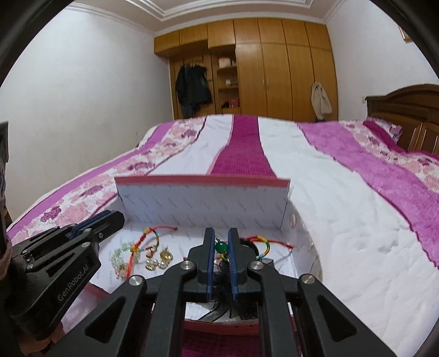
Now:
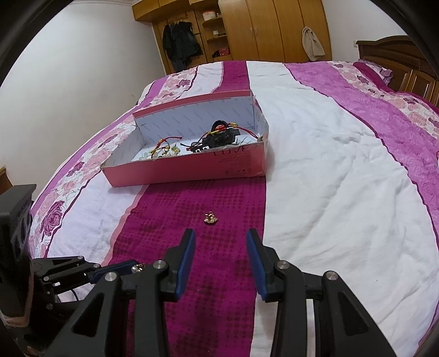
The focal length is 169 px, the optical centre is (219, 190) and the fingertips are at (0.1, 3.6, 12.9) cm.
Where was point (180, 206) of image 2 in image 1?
out of view
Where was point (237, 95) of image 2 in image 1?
[267, 184]
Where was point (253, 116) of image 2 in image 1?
[283, 216]
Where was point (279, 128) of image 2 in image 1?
[316, 234]
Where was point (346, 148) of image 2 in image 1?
[390, 263]
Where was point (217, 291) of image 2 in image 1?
out of view
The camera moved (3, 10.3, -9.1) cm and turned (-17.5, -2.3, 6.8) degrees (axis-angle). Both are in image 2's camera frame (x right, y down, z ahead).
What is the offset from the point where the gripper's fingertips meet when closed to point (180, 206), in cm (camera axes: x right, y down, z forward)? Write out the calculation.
In image 1: out of view, so can't triangulate
Depth ~ 20.0 cm
Right of the camera ~ -4.8 cm
Down from the camera ~ 1.9 cm
Offset = (right, down, depth) - fingertips = (-4.8, 1.9, 20.0) - (0.1, 3.6, 12.9) = (-4.9, -1.7, 7.1) cm
Would closing now pinch that exact spot? no
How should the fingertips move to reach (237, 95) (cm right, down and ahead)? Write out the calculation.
In image 1: (267, 184)
Lens distortion: noticeable, but triangulation still works here
Without the rotation = (267, 184) rotated by (17.5, 2.3, -6.8) degrees = (274, 123)
Shift in x = 274 - 237 = 37 px
Pixels from centre = 274 - 219 = 55 px
Depth = (focal length * move right - pixels from centre * move ahead) / shift = (169 * 3 - 55 * (-9.1)) / 37 = (507 - (-500.5)) / 37 = 1007.5 / 37 = 27.2 cm
Right of the camera ~ 3.2 cm
Down from the camera ~ -17.3 cm
Offset = (right, down, depth) - fingertips = (3.2, -17.3, 27.2) - (0.1, 3.6, 12.9) = (3.1, -20.9, 14.3) cm
Would closing now pinch that exact spot? no
